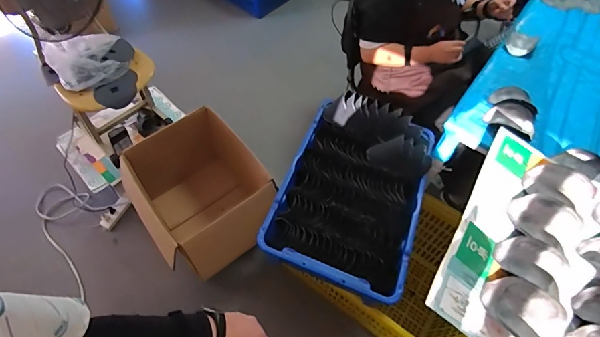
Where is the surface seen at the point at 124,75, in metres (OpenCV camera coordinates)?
(-0.686, -0.362, 1.384)

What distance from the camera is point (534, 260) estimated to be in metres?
0.75

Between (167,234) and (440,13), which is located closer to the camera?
(440,13)

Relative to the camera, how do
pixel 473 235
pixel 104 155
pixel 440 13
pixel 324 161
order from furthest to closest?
pixel 104 155, pixel 440 13, pixel 324 161, pixel 473 235

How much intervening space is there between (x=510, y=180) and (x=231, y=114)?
64.38 inches

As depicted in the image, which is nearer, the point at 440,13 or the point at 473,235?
the point at 473,235

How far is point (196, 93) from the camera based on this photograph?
2158 millimetres

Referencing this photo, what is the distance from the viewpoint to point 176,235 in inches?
67.51

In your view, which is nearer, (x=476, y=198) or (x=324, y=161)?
(x=476, y=198)

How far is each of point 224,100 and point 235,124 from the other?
0.17 meters

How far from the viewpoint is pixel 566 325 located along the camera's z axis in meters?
0.71

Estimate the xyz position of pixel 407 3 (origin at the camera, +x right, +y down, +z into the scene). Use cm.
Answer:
(39.2, -61.3, 136.3)

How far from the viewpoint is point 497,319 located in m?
0.68

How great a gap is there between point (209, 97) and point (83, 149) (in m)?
0.79

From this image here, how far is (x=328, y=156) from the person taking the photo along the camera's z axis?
131.2cm

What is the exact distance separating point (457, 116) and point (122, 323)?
3.497ft

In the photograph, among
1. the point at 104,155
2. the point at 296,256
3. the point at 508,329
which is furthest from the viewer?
the point at 104,155

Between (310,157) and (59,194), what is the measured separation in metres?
1.28

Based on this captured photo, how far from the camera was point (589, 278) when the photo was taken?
0.78m

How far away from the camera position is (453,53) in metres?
1.36

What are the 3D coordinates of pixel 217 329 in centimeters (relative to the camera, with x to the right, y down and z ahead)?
(-13.0, 24.6, 58.5)

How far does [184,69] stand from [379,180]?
1.33 meters

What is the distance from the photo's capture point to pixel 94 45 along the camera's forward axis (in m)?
1.39
